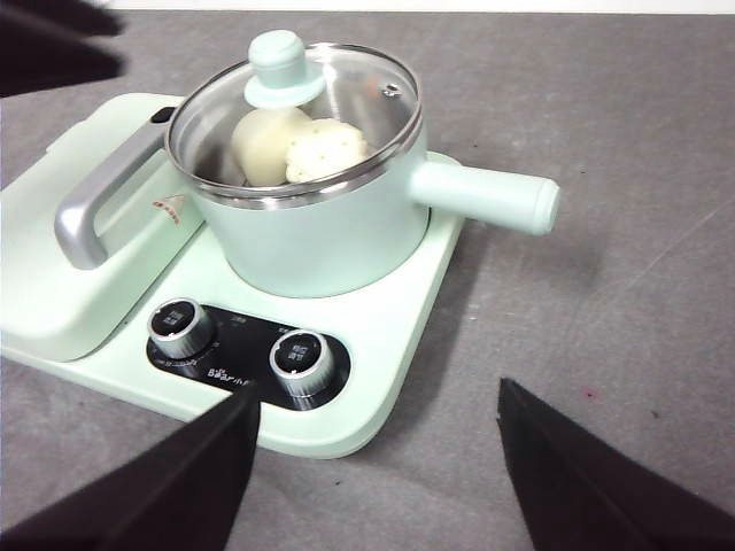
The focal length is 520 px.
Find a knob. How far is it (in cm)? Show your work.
Pixel: (179, 327)
Edge pixels: (159, 307), (202, 350)
Apparent size = √((202 - 159)² + (350 - 307)²) = 61 px
True size ≈ 3.8 cm
Depth = focal length × true size / apparent size = 520 × 3.8 / 61 = 32.4 cm
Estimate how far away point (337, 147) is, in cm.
31.7
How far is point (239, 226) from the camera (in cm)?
29.8
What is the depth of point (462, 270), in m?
0.406
